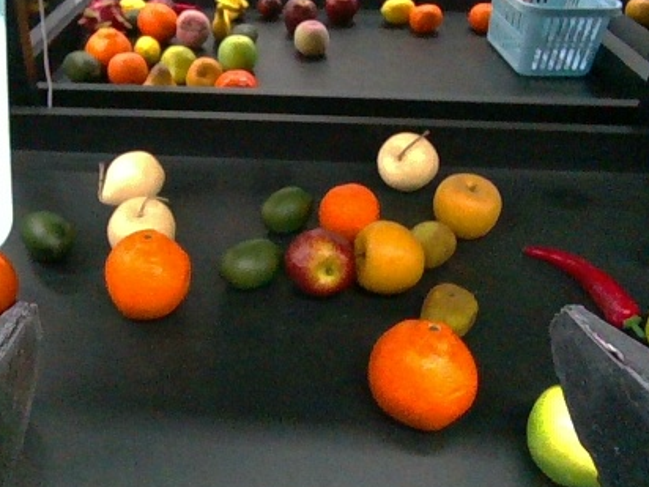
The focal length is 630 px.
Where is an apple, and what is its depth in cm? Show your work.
Position in the image: (318, 254)
Edges: (285, 261), (353, 261)
Apparent size = 353 − 285 = 68 px
Physical size ≈ 7.8 cm
Distance = focal length × physical size ÷ apparent size = 630 × 7.8 ÷ 68 = 72.3 cm
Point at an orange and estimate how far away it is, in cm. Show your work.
Position in the image: (422, 369)
Edges: (379, 406), (464, 343)
Apparent size = √((464 − 379)² + (406 − 343)²) = 106 px
Physical size ≈ 9.7 cm
Distance = focal length × physical size ÷ apparent size = 630 × 9.7 ÷ 106 = 57.7 cm
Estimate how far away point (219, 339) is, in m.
0.690
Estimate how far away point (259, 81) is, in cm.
136.4
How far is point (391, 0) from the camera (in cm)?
169.1
